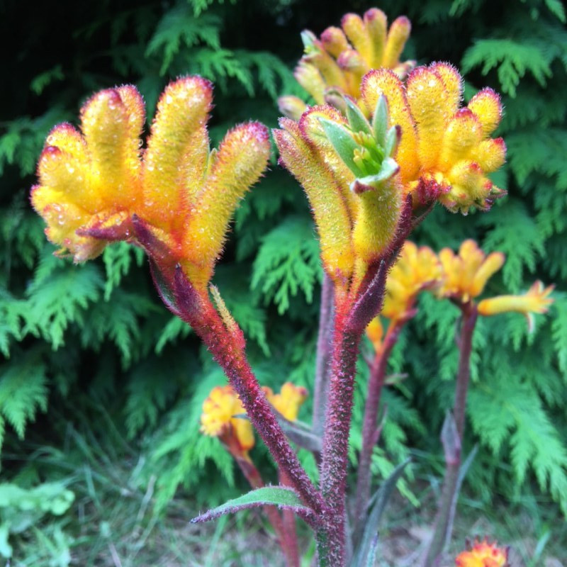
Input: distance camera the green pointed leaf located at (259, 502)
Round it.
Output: 21 cm
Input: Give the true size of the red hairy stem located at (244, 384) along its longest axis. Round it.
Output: 7 cm
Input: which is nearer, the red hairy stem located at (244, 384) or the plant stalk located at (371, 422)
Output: the red hairy stem
